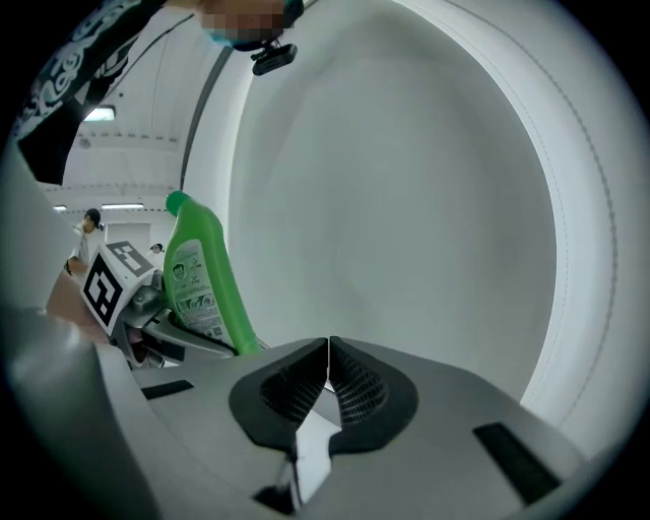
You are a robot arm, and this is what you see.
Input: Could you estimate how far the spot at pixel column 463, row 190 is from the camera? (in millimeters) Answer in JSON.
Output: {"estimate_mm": 141}
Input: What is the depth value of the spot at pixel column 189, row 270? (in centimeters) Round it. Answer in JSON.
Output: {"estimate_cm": 14}
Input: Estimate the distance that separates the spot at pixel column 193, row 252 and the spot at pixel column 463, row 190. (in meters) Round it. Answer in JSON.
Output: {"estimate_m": 0.33}
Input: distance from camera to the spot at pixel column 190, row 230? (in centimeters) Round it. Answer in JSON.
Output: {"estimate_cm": 14}
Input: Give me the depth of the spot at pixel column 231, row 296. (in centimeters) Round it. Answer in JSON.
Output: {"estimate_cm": 16}
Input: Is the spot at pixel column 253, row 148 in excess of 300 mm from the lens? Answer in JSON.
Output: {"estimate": true}
